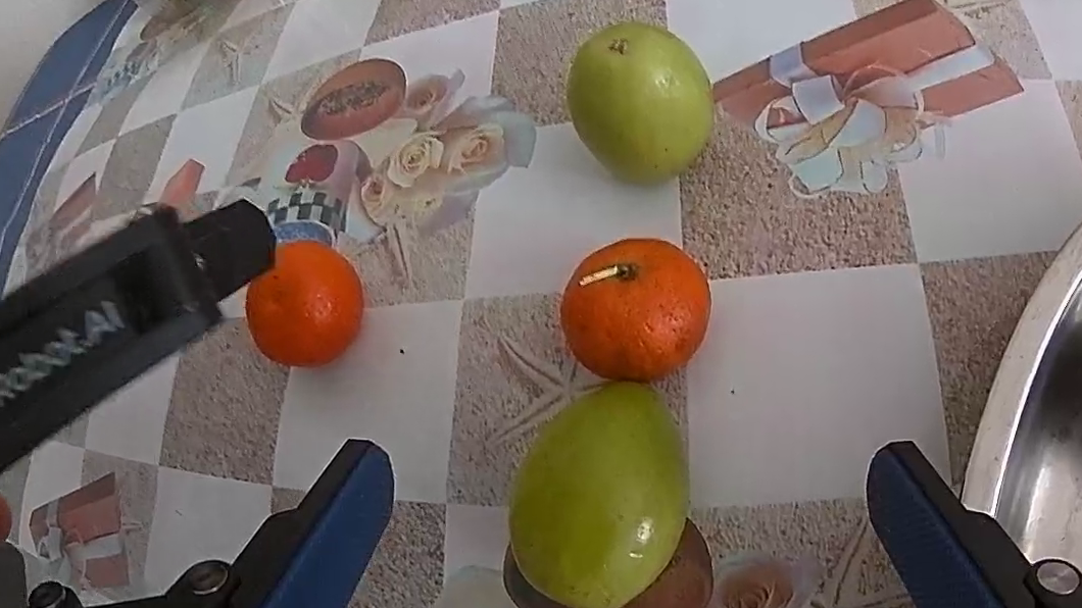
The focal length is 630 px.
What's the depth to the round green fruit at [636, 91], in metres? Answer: roughly 0.150 m
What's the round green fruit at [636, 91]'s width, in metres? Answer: roughly 0.037 m
